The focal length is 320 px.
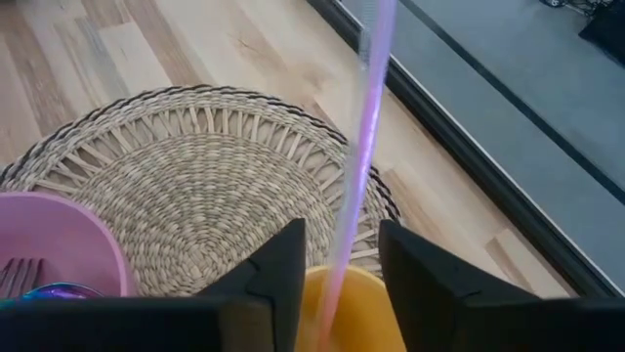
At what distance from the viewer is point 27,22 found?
364 millimetres

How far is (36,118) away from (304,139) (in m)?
0.265

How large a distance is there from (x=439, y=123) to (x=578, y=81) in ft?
7.118

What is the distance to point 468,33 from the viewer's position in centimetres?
197.3

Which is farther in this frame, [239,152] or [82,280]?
[239,152]

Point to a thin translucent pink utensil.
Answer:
(355, 167)

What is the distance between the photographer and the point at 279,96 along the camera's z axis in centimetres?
36.2

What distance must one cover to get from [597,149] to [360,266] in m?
2.006

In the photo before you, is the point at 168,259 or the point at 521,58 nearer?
the point at 168,259

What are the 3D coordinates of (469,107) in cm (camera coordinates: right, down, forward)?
(84.9, -37.8, 171.2)

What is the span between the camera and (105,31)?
1.224 feet

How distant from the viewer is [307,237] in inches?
11.23

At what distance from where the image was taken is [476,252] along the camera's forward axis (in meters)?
0.302

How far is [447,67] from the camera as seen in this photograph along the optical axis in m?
1.831

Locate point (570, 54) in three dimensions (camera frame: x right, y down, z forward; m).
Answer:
(1.644, -0.780, 1.996)

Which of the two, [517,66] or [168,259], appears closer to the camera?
[168,259]

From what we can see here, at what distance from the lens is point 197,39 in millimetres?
387

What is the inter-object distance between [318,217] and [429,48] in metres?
1.918
